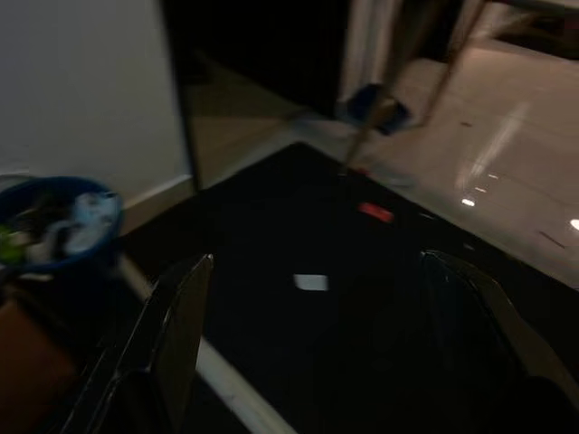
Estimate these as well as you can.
camera-to-spot at pixel (36, 347) distance - 0.755 m.
camera range to the spot at pixel (394, 61) - 1.113 m.
the spot at pixel (485, 312) camera distance - 0.079 m.
the bin at (54, 221) range from camera - 0.859 m.
line length the spot at pixel (36, 347) to the bin at (54, 221) - 0.275 m.
the spot at pixel (20, 242) distance from lens - 0.797 m.
